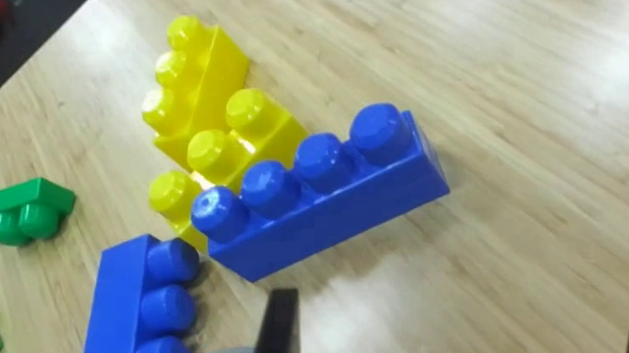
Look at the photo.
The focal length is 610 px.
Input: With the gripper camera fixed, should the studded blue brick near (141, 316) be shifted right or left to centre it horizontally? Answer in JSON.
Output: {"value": "right"}
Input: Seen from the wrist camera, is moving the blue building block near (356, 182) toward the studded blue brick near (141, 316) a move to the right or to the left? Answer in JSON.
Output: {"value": "left"}
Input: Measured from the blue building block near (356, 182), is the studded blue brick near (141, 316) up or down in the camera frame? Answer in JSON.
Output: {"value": "down"}
